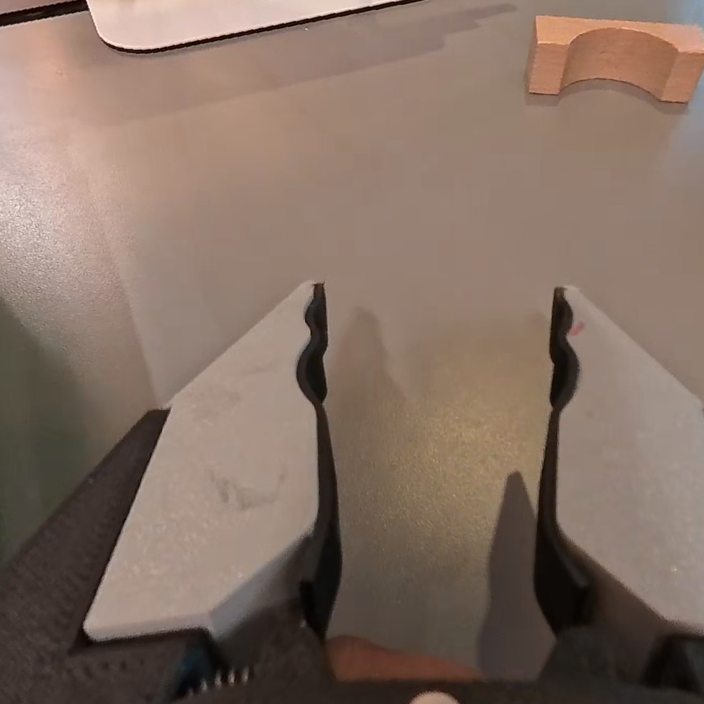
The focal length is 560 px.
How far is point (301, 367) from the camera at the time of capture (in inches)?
4.11

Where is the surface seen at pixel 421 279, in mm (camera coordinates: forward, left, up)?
(229, -31, 30)

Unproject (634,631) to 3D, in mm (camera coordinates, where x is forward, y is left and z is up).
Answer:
(61, -33, -32)

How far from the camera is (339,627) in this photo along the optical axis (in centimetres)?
16.0

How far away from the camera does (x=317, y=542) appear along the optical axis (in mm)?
73

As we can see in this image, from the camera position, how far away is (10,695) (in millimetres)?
63

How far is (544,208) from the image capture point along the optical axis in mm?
247

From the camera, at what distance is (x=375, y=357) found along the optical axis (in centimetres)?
20.9

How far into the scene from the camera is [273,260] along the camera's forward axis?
0.24 metres

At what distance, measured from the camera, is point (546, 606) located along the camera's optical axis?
0.250ft

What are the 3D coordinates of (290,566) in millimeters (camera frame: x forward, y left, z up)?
(71, 7, -26)

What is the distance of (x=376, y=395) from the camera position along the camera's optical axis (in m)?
0.20
